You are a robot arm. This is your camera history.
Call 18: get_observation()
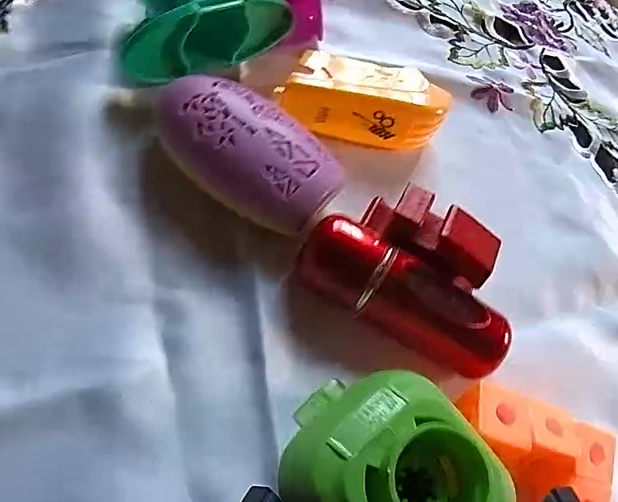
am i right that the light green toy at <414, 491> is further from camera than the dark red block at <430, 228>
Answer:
no
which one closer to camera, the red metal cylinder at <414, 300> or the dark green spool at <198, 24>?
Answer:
I'd say the red metal cylinder.
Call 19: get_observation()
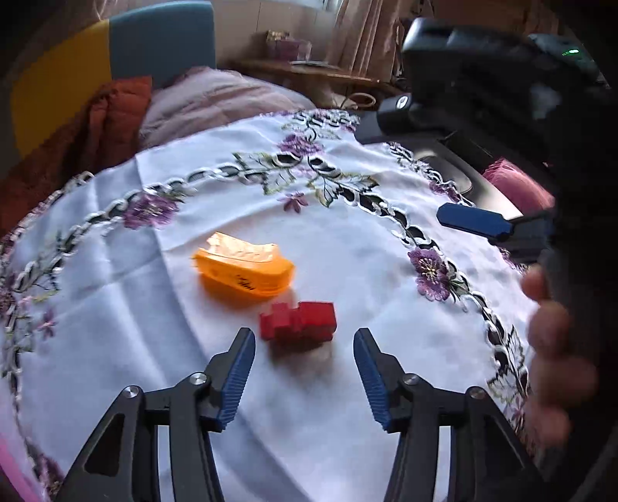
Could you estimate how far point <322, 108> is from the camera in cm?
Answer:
Its depth is about 80.4 cm.
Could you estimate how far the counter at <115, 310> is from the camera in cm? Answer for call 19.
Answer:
Approximately 13.4 cm.
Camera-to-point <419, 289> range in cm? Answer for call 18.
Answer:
Roughly 14.2 cm.
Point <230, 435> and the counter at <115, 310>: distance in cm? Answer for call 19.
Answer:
roughly 12.0 cm
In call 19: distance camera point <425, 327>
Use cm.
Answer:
It's roughly 16.9 cm from the lens.
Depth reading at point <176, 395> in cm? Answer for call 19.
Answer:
Depth: 6.3 cm.
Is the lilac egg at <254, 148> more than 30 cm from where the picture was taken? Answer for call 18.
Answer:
no
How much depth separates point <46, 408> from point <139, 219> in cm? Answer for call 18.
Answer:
Something like 3.7 cm.
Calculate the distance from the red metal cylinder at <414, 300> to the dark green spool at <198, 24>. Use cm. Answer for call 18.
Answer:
Around 13.5 cm, point to point.
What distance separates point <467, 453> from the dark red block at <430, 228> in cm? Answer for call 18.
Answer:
The distance is about 7.7 cm.
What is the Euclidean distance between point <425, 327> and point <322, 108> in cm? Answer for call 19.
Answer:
Roughly 95.0 cm in a straight line.
